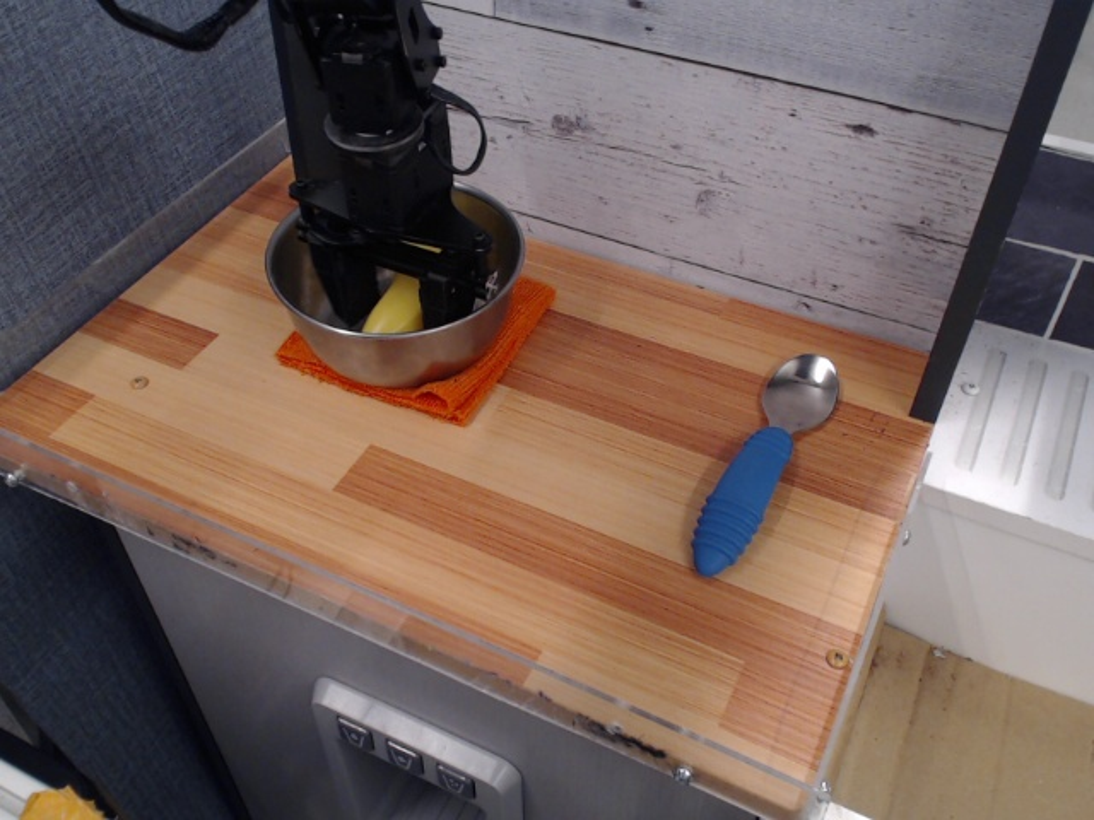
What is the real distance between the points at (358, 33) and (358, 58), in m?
0.017
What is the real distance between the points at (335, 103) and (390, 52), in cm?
3.2
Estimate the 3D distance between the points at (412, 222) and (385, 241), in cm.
2.6
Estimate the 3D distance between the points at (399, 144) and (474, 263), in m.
0.062
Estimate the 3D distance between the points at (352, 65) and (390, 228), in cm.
7.3
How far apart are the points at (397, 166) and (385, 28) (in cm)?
5.3
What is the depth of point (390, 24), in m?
0.407
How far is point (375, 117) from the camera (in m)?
0.409
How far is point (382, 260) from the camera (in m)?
0.471
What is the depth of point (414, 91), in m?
0.410
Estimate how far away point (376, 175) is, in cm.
42.7
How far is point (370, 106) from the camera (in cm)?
40.6
